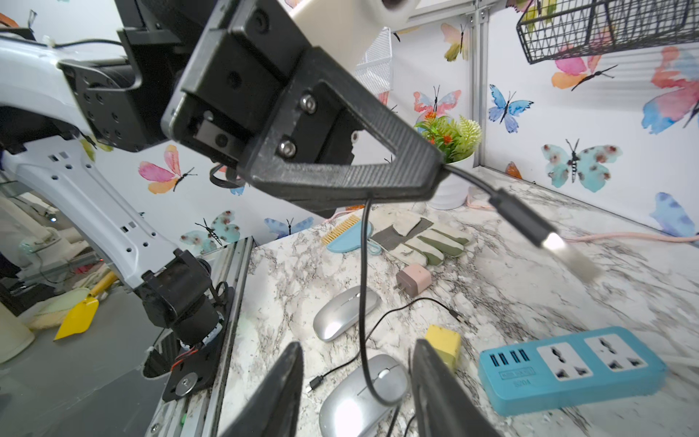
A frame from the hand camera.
Relative to the jaws, the side-to-side position of the blue power strip is 21.4cm right.
The gripper's remaining advance to be level with the blue power strip is 9.3cm.
Getting the TCP in line with the silver mouse takes 1.3cm left and 21.2cm down.
